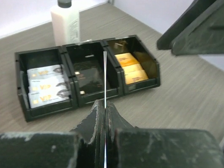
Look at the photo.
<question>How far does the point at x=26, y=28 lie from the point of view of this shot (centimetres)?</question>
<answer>About 61.8 cm</answer>
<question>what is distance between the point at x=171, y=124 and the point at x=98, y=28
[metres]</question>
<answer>About 0.457 m</answer>
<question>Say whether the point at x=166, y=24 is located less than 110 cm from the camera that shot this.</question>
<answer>Yes</answer>
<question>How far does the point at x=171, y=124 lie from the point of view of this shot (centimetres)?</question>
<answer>About 43.0 cm</answer>
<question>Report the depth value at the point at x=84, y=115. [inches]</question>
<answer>About 16.3 in</answer>
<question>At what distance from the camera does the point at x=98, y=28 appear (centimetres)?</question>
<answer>About 67.3 cm</answer>
